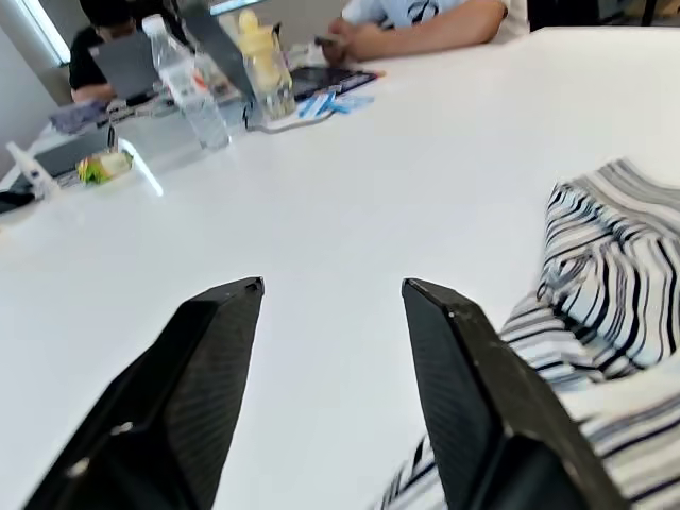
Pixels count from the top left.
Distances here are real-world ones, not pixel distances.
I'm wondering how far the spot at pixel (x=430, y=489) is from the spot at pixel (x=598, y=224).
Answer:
9.1 inches
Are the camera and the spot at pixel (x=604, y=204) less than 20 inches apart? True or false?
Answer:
true
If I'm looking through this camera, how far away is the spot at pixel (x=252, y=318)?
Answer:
3.7 inches
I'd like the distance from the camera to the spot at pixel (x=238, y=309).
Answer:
3.2 inches
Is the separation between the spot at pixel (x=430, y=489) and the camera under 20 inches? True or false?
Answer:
true
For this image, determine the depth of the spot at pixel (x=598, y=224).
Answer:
9.9 inches
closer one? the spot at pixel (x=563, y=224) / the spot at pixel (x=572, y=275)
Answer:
the spot at pixel (x=572, y=275)
